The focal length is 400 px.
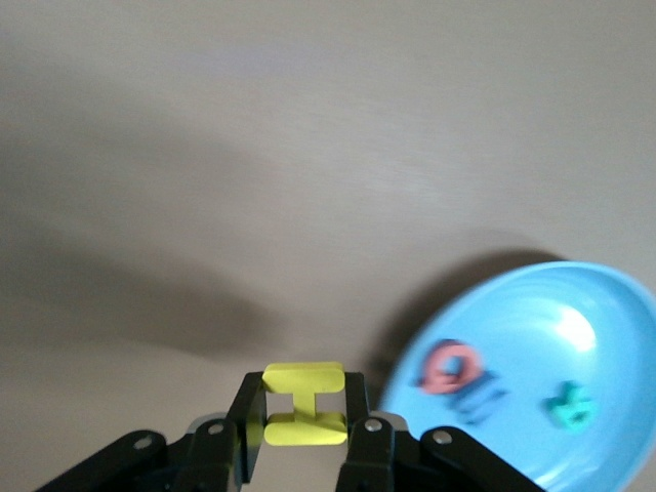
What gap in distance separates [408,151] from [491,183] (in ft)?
0.17

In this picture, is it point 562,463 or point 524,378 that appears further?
point 562,463

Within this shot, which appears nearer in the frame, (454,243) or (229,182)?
(229,182)

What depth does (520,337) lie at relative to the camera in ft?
0.80

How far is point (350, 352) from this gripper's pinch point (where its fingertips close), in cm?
6.3

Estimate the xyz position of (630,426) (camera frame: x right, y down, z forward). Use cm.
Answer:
(20.2, 12.1, 26.5)

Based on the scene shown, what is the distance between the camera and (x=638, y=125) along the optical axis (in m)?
0.23

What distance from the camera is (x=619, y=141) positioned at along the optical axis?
0.23m

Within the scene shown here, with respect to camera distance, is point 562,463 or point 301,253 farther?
point 562,463

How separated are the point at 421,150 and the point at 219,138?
101 mm

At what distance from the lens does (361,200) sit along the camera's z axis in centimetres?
20.5

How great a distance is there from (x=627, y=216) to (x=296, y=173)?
207 millimetres

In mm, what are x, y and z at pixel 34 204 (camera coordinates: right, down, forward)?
(-131, -19, 173)

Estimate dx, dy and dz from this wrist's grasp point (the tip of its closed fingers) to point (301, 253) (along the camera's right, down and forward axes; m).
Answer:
(-0.004, -0.057, 0.041)

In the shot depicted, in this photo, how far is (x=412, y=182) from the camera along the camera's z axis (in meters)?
0.21

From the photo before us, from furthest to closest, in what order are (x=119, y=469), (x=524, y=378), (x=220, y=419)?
(x=524, y=378) > (x=220, y=419) > (x=119, y=469)

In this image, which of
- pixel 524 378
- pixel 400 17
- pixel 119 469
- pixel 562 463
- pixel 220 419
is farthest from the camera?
pixel 562 463

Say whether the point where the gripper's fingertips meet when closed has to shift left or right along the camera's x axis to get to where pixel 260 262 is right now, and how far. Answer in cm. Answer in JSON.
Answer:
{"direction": "left", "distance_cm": 2.4}

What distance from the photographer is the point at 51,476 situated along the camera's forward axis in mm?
203

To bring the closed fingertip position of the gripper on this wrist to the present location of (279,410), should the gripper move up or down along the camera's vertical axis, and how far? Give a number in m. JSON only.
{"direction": "down", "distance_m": 0.020}

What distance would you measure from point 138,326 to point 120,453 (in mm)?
101

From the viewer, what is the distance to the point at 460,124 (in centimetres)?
20.7

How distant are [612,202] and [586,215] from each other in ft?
0.06

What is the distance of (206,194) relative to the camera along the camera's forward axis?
188mm

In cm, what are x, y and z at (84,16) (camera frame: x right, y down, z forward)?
(-10.1, -9.5, 16.2)

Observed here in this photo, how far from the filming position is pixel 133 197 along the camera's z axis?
0.18 m

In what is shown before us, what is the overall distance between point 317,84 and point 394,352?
0.15 m
